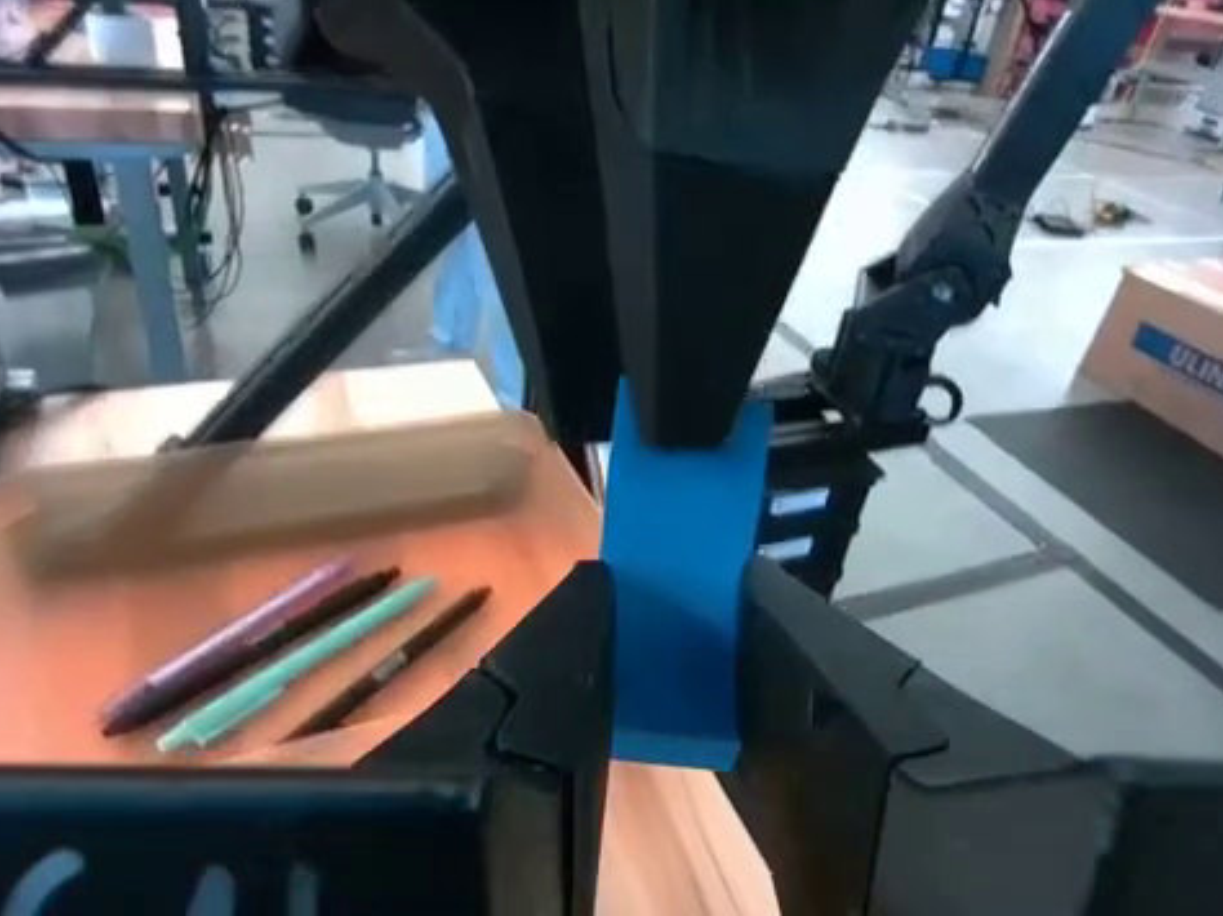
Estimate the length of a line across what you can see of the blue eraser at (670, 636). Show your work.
Real size ≈ 3.7 cm
Endpoints: (658, 765), (689, 451)
Size in pixels = √((689 − 658)² + (765 − 451)²) = 316 px
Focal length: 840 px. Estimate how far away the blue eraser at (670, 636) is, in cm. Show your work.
Depth = focal length × real size ÷ size in pixels = 840 × 3.7 ÷ 316 = 9.8 cm
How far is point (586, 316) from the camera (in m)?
0.110
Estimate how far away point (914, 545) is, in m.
1.944
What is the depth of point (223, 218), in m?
3.048
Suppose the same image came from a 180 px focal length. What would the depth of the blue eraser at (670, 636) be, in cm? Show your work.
Depth = focal length × real size ÷ size in pixels = 180 × 3.7 ÷ 316 = 2.1 cm
